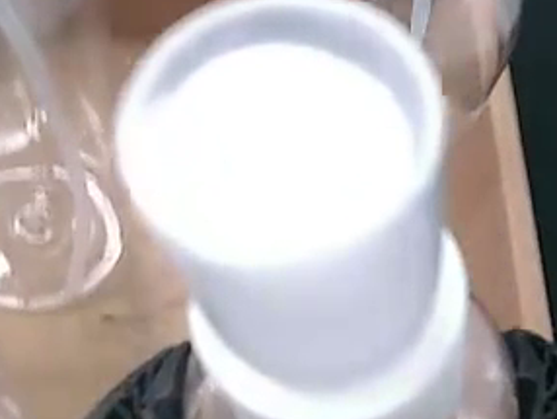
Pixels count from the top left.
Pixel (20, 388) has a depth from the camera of 20 cm.
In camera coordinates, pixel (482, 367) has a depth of 11 cm.
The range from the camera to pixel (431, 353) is 9 cm.
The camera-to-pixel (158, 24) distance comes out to 25 cm.
